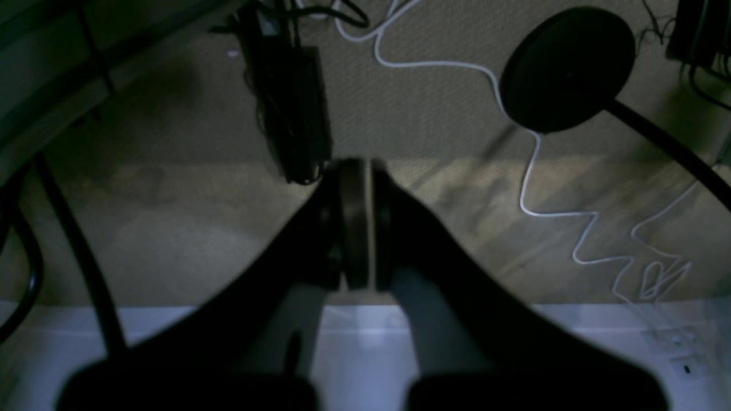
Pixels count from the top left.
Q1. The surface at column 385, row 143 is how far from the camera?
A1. 63.6 centimeters

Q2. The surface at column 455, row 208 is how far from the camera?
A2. 75.5 centimeters

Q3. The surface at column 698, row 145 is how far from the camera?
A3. 67.0 centimeters

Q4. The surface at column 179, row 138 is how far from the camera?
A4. 60.0 centimeters

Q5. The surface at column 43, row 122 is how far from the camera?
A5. 17.1 centimeters

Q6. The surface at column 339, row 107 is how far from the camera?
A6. 58.2 centimeters

